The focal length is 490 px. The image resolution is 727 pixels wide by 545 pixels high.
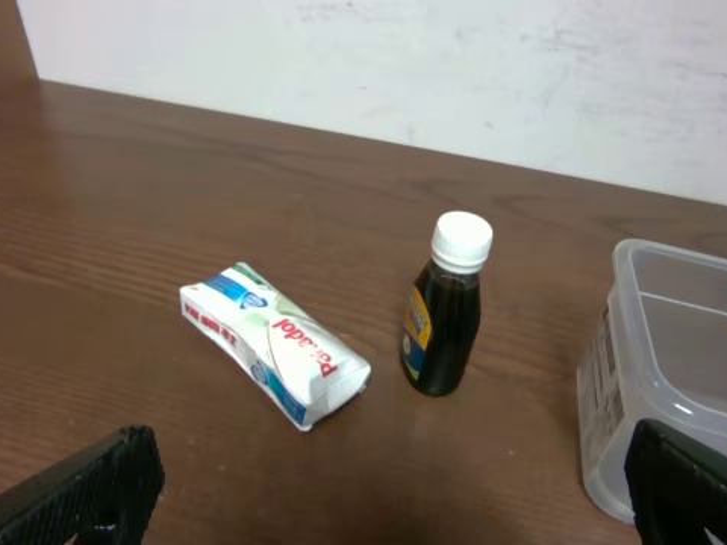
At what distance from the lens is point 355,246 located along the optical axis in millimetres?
420

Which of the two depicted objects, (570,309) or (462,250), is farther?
(570,309)

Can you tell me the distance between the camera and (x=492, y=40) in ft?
1.687

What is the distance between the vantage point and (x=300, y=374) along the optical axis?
10.47 inches

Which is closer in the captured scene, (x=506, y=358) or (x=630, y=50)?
(x=506, y=358)

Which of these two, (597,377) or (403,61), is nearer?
(597,377)

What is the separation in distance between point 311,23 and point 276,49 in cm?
5.2

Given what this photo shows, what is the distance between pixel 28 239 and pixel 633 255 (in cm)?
42.7

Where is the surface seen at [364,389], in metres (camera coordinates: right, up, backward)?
(0.001, -0.072, -0.301)

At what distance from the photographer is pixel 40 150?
50.4 cm

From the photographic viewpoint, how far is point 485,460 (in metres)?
0.269

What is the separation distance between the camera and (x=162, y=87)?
2.056 ft

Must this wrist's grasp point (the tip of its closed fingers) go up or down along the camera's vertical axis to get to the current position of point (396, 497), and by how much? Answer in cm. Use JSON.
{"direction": "down", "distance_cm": 8.0}

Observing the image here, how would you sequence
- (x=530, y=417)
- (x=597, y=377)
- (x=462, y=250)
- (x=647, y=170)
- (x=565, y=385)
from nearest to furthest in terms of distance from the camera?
(x=462, y=250), (x=597, y=377), (x=530, y=417), (x=565, y=385), (x=647, y=170)

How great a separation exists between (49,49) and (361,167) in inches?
17.27

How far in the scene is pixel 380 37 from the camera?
1.762 ft

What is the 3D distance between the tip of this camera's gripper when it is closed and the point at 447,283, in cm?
16.8

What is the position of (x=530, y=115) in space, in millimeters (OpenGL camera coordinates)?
(190, 177, -549)

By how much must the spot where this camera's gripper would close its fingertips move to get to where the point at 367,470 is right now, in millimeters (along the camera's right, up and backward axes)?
(0, -70, -164)

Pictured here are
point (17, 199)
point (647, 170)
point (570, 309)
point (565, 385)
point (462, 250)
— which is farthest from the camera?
point (647, 170)

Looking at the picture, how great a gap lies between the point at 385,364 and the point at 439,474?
80mm

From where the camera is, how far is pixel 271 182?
1.625 ft

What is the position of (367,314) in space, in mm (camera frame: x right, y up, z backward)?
(3, -30, -355)

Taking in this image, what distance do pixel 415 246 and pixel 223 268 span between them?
0.528ft

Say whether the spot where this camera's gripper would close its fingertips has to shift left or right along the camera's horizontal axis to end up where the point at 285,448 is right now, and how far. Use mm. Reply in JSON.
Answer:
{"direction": "left", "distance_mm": 44}

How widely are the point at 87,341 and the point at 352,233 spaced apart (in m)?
0.218

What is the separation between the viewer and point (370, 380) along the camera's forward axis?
1.006ft
